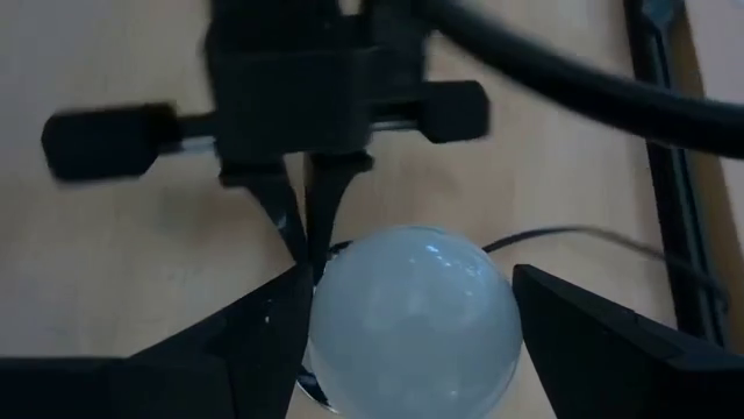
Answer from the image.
measured fingertip distance to the small white frosted pear-shaped lightbulb at pixel (414, 314) - 2 cm
